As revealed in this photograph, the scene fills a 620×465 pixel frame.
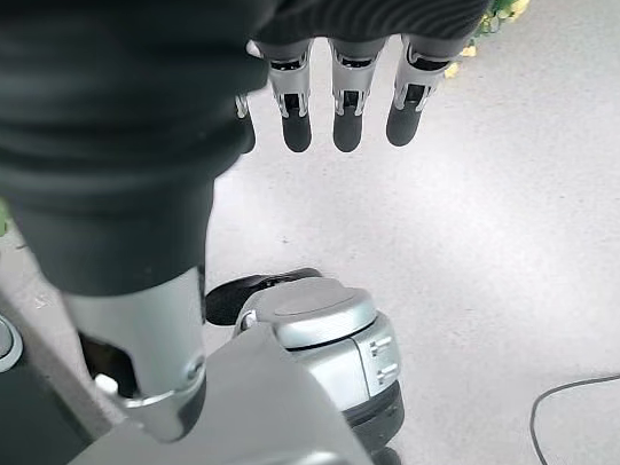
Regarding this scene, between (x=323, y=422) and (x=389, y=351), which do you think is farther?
(x=389, y=351)

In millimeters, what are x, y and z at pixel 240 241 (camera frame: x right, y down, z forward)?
(-110, 14, 562)

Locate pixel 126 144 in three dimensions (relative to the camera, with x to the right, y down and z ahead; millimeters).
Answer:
(-26, -12, 51)

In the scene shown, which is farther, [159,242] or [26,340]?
[26,340]

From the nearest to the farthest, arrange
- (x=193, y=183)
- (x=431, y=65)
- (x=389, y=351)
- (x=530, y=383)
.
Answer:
(x=193, y=183) < (x=431, y=65) < (x=389, y=351) < (x=530, y=383)

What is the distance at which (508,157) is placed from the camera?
0.553 meters

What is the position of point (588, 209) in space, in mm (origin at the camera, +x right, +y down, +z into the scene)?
(407, -34, 544)

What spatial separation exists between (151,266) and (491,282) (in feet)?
1.868

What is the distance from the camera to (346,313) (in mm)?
246

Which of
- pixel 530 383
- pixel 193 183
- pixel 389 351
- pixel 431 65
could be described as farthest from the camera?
pixel 530 383

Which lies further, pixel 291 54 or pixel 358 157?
pixel 358 157

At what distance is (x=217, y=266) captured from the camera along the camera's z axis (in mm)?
562

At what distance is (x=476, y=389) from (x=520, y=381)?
0.064m

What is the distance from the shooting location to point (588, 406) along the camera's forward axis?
0.526m

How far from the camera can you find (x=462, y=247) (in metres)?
0.549

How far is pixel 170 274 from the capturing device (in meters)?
0.065

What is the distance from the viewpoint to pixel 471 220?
551 mm

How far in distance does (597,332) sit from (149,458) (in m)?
0.623

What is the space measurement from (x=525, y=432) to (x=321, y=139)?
0.524 meters

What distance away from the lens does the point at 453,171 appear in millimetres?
556

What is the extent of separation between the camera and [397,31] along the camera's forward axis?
0.313 ft

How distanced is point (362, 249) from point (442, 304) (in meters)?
0.143

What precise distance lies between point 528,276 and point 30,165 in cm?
61.5
